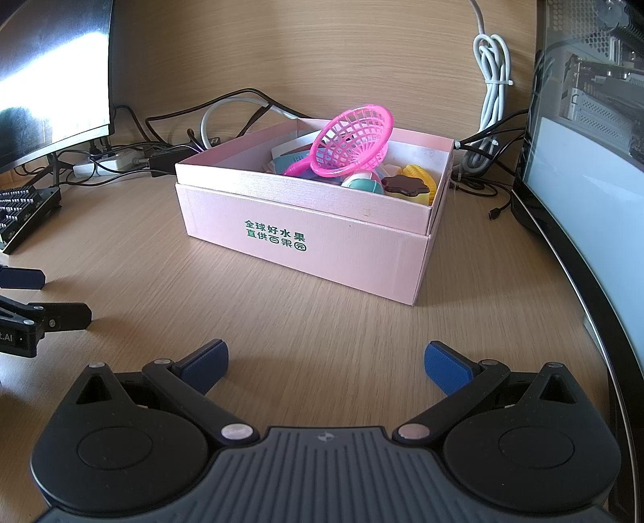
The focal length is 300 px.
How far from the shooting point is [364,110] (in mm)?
236

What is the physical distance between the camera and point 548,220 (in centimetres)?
22.2

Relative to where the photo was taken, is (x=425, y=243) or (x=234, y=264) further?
(x=234, y=264)

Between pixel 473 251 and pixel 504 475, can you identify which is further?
pixel 473 251

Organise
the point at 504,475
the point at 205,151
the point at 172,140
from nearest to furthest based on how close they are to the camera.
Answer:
1. the point at 504,475
2. the point at 205,151
3. the point at 172,140

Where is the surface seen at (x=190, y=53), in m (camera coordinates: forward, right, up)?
(0.359, -0.210, 0.348)

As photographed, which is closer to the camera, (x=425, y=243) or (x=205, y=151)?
(x=425, y=243)

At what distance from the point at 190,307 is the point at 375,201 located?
0.445 ft

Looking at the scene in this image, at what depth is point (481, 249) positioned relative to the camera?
24.1cm

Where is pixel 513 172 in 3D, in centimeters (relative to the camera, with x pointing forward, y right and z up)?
(33.8, 26.3, 13.4)

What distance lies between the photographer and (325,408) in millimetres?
136

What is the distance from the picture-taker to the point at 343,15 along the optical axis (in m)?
0.290

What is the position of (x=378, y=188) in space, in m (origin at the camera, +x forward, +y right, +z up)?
(0.209, 0.041, 0.059)

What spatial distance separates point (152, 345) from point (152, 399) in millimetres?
103

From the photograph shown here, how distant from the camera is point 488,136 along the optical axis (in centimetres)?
31.7

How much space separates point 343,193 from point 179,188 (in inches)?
5.67

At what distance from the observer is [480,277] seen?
8.34 inches

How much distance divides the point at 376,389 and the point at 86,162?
663 millimetres

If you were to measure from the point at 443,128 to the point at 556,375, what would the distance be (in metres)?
0.373

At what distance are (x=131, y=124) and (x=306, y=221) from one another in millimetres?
517

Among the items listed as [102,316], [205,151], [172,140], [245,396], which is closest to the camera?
[245,396]

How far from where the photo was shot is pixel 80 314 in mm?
158

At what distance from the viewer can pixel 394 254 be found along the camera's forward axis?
0.558 ft
